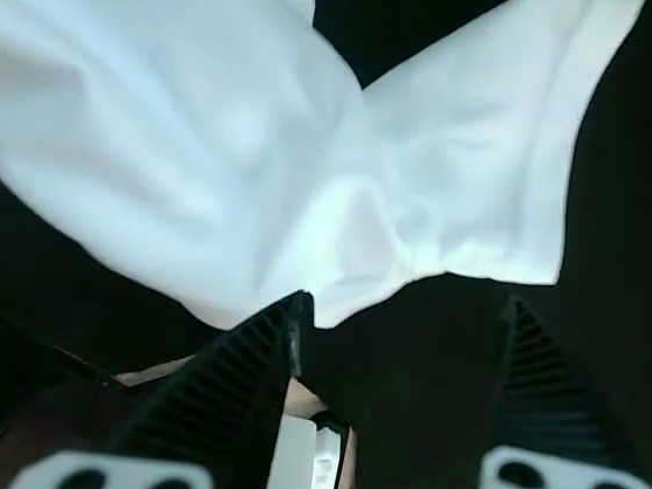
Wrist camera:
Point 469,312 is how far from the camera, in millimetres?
Depth: 229 mm.
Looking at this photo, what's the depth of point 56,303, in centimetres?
Depth: 23.6 cm.
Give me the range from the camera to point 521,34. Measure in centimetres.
Roughly 17.2 cm.
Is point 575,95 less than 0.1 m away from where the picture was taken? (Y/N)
N.
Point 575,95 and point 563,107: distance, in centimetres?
Looks like 0.5 cm.
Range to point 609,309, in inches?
The camera is 8.8 in from point 609,309.
